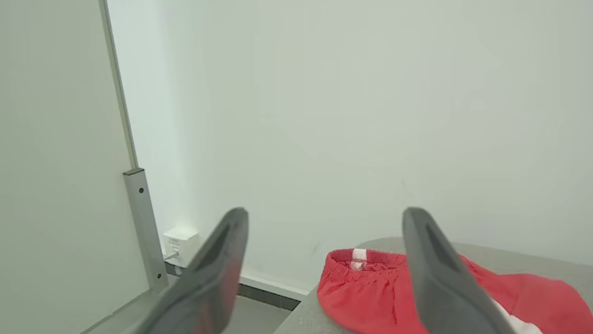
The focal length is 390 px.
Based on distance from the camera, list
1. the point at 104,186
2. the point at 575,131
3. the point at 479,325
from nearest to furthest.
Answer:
1. the point at 479,325
2. the point at 575,131
3. the point at 104,186

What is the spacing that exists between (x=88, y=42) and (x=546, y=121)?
0.84 meters

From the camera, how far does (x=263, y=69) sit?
0.81 meters

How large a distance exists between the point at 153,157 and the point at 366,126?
540 mm

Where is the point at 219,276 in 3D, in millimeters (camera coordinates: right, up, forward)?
(-16, -23, 83)

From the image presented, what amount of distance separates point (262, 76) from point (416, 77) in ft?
1.04

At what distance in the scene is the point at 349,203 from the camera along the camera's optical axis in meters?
0.78

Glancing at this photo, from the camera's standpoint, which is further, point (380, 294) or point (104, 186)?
point (104, 186)

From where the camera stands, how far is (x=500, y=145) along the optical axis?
0.61 metres

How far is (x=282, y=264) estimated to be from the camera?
907 mm

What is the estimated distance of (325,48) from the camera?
2.380 feet

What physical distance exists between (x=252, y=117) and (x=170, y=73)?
0.826 feet

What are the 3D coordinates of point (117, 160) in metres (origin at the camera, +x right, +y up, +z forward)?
(-0.392, 0.013, 0.868)

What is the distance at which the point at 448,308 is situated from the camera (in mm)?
75

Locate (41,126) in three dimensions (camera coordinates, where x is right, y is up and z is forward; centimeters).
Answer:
(-46.6, 7.3, 72.2)

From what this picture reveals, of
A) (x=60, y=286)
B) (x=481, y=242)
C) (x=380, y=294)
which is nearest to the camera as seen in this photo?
(x=380, y=294)

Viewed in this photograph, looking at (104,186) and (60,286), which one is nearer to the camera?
(60,286)

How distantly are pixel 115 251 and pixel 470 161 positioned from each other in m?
0.76

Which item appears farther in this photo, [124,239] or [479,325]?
[124,239]

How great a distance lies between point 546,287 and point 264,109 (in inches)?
24.76

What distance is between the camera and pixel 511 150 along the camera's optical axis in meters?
0.60

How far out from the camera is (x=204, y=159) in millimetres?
956

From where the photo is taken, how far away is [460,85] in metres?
0.62
